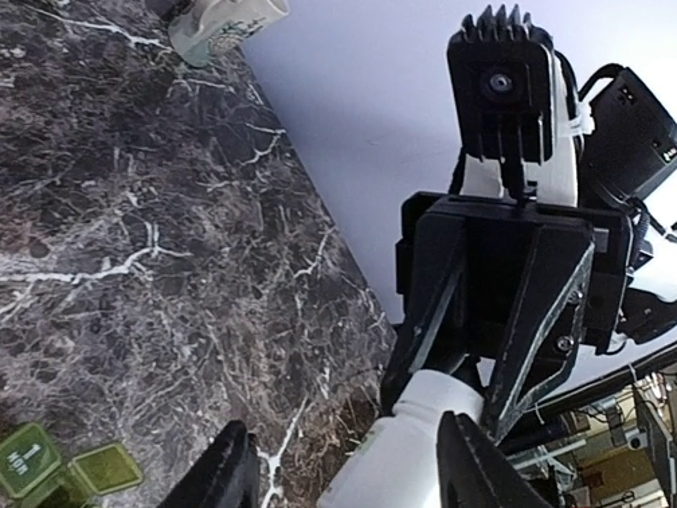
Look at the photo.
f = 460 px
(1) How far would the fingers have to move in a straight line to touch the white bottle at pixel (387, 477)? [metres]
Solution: 0.018
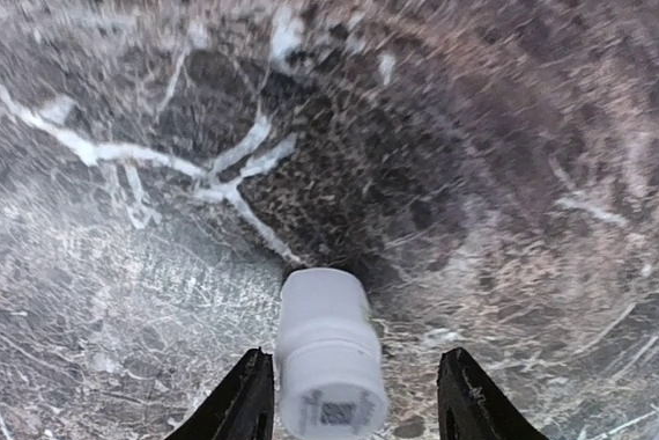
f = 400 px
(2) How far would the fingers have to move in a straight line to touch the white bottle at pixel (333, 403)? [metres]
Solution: 0.017
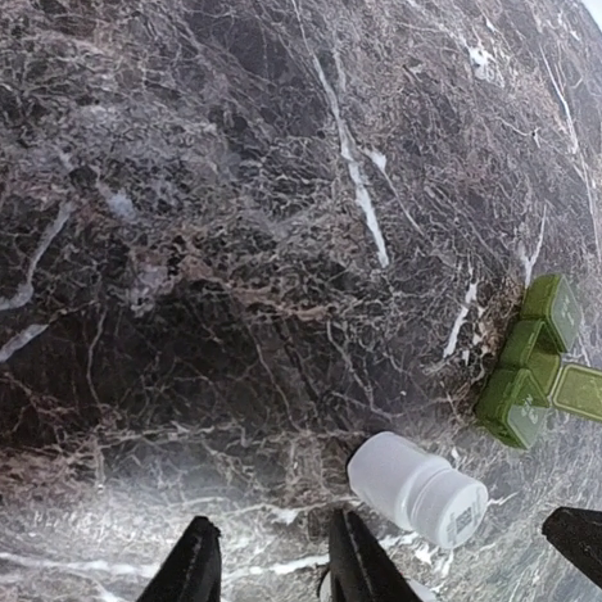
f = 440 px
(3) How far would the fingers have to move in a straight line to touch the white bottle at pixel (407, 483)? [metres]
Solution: 0.061
